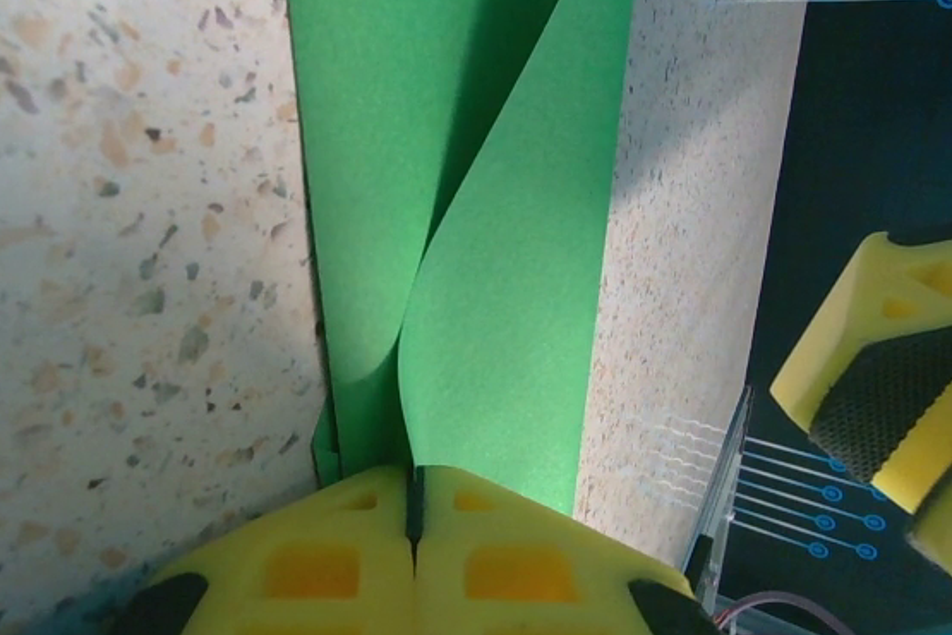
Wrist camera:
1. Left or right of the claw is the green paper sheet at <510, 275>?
Right.
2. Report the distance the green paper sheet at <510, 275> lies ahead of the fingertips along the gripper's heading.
Around 28 mm.
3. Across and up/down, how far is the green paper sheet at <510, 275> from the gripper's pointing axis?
Right 15 mm, then up 21 mm.
